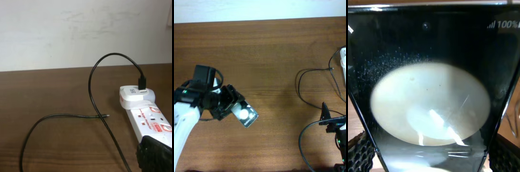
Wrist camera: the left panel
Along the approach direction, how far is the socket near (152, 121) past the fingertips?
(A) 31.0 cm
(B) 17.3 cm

(B)

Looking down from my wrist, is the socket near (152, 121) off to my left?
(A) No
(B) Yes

(A)

